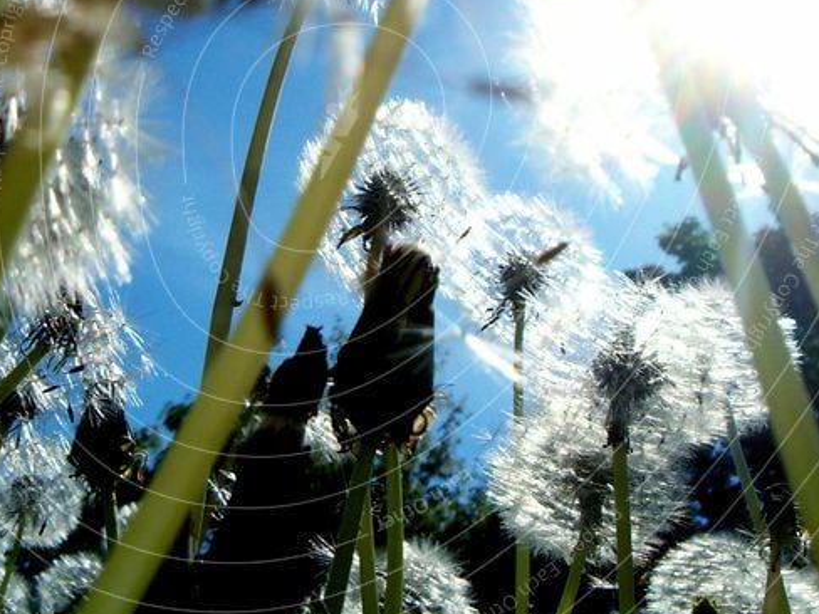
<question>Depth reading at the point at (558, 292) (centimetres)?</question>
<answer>24.9 cm</answer>
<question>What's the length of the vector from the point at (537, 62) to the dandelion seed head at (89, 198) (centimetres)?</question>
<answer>7.9 cm</answer>
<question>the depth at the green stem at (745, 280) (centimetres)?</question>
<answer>24.8 cm</answer>
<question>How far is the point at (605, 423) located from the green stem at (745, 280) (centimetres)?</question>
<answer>3.4 cm</answer>
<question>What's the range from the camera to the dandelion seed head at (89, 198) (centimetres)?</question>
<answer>22.1 cm</answer>
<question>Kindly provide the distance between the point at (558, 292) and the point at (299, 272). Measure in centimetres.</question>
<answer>5.1 cm</answer>
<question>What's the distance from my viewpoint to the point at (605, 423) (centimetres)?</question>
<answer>25.3 cm</answer>
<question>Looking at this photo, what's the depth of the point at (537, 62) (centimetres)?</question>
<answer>24.5 cm</answer>
